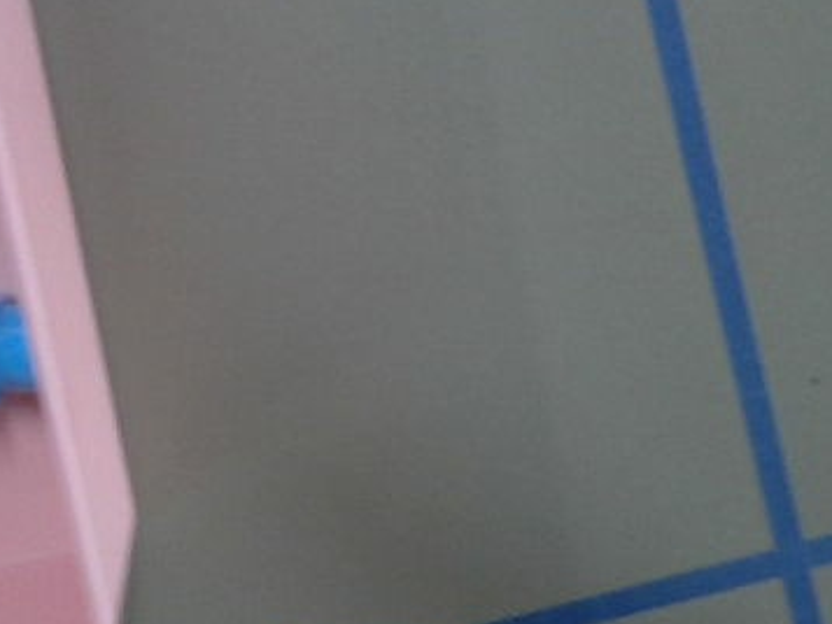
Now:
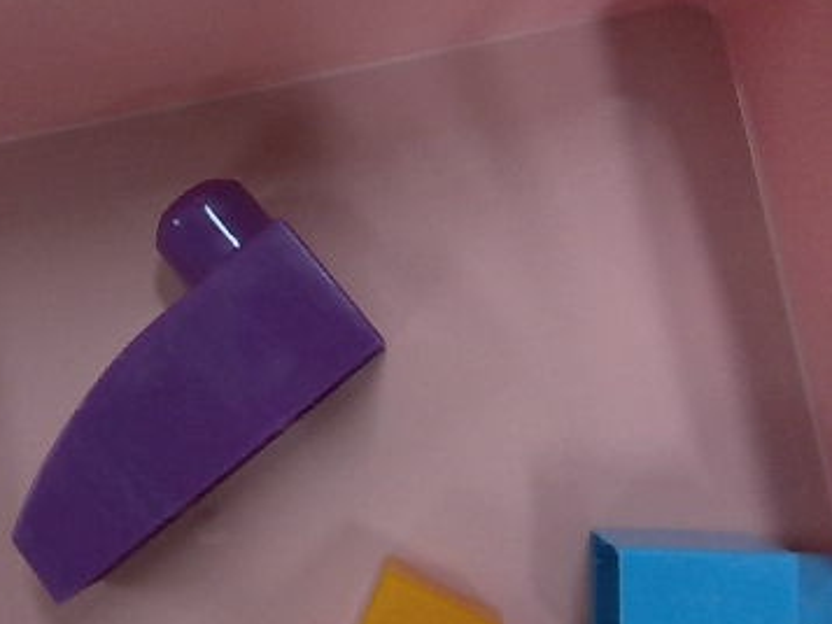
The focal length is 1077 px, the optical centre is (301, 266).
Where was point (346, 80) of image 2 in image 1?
out of view
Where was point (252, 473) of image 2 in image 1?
out of view
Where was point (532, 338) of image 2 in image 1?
out of view
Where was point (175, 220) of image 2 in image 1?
out of view
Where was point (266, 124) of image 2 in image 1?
out of view
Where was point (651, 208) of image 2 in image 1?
out of view
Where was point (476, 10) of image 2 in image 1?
out of view
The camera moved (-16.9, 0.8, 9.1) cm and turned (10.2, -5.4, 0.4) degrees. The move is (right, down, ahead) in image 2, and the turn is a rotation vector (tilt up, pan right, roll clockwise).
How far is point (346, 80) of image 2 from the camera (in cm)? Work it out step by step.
Same point in image 1: out of view, so can't triangulate
Depth by eye ≈ 28.3 cm
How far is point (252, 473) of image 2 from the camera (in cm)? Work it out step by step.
Same point in image 1: out of view, so can't triangulate
Depth by eye ≈ 27.5 cm
